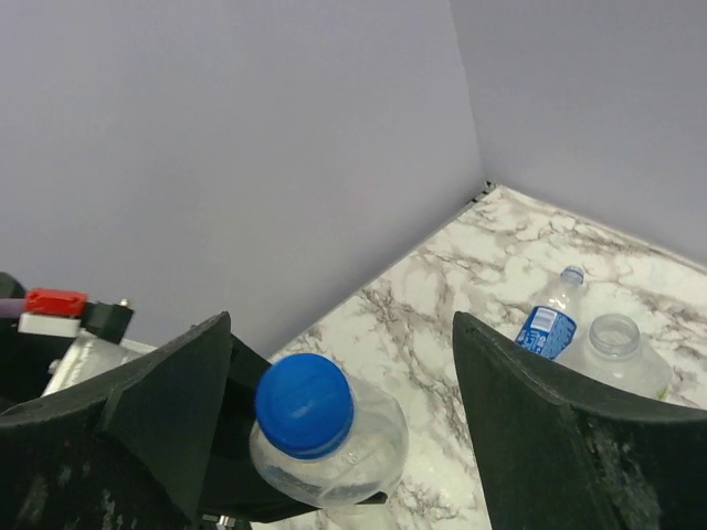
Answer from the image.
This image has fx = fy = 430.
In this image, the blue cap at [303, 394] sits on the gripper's left.
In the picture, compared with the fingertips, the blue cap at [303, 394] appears lower.
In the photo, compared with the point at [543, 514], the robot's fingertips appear higher.
